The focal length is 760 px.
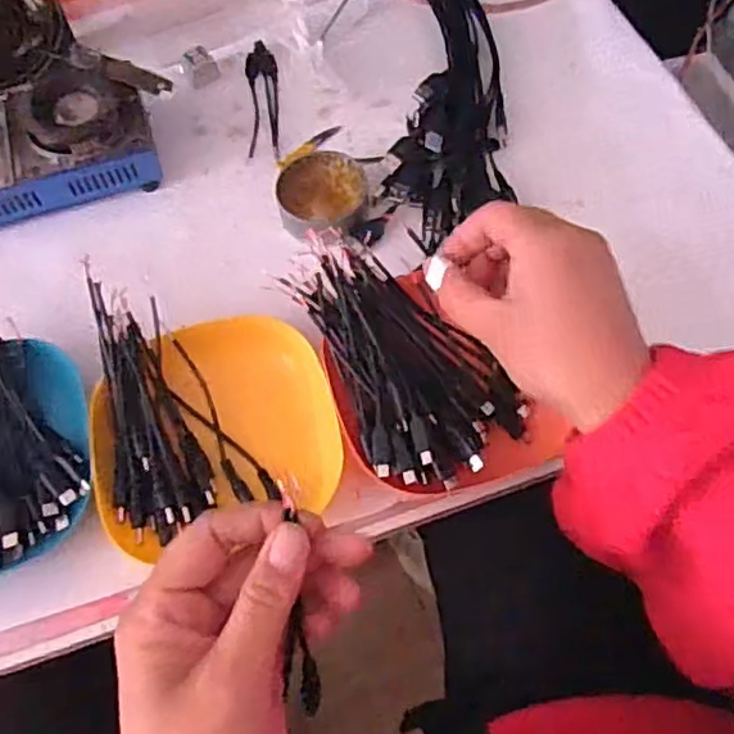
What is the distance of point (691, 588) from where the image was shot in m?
0.357

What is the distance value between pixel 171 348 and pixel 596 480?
258 mm

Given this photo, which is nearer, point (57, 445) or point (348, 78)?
point (57, 445)

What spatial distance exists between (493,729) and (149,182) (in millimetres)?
417

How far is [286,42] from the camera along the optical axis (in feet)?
1.990

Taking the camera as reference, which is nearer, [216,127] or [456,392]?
[456,392]

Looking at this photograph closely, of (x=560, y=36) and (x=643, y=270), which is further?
(x=560, y=36)

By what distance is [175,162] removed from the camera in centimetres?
56.4

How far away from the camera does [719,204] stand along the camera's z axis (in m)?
0.532

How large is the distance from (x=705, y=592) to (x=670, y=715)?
125mm

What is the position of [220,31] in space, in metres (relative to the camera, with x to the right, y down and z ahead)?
(-0.124, -0.283, 0.619)

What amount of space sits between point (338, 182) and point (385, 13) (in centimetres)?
18.7

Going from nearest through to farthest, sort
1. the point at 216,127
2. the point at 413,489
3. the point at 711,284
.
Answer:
the point at 413,489 → the point at 711,284 → the point at 216,127

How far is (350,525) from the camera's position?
0.442 m

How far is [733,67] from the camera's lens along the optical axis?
0.993 m

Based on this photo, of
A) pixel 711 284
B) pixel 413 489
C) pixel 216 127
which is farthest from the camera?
pixel 216 127

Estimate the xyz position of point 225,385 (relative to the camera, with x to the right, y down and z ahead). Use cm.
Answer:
(-8.7, 1.1, 46.9)

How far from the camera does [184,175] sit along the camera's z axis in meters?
0.561

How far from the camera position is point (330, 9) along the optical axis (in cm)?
61.7

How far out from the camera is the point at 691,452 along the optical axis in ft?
1.028

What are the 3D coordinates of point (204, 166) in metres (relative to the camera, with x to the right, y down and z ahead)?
(-0.123, -0.152, 0.563)

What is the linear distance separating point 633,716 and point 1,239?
50.3 cm

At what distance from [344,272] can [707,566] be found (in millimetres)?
247
